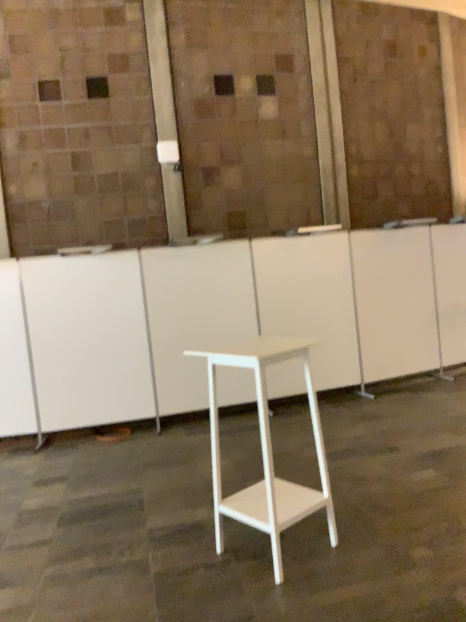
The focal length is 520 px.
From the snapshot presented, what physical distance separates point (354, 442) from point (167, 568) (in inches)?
87.9

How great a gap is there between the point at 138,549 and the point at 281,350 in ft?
4.92

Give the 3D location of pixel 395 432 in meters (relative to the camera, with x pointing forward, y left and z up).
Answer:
(4.75, -1.49, -1.17)

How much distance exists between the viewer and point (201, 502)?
371 cm

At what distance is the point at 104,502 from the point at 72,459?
121 cm

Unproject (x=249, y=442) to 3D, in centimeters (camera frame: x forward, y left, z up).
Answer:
(487, -17, -129)

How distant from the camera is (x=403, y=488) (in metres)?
3.61

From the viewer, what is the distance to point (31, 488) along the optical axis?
170 inches

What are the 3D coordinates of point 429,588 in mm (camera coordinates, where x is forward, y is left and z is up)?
(2502, -948, -1359)

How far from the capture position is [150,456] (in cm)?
478

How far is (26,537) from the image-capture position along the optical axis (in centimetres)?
344

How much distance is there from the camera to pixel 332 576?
2684 mm

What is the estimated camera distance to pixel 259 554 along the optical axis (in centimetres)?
296

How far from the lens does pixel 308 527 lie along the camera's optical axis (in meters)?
3.19

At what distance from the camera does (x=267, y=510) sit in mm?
2855
